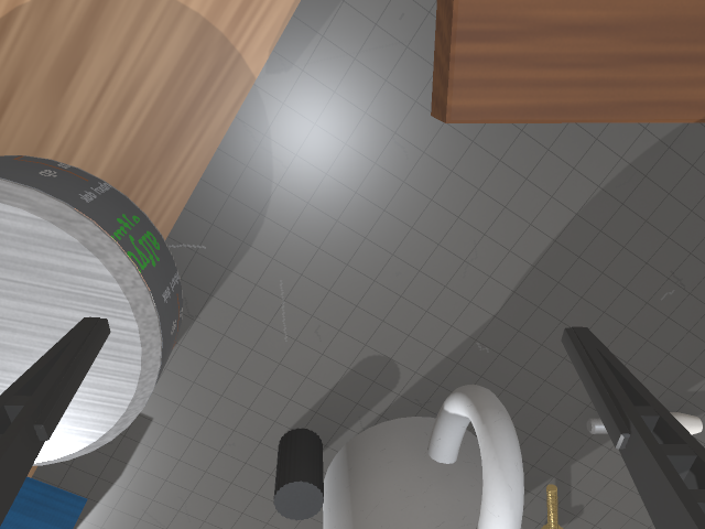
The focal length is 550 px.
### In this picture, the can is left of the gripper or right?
Left.

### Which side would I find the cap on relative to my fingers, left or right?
Left.

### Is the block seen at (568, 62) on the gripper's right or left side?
Right.

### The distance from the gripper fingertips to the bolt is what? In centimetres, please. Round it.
~14 cm.

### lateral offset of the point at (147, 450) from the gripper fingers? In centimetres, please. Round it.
7 cm left.

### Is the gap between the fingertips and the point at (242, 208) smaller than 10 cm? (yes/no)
Yes.

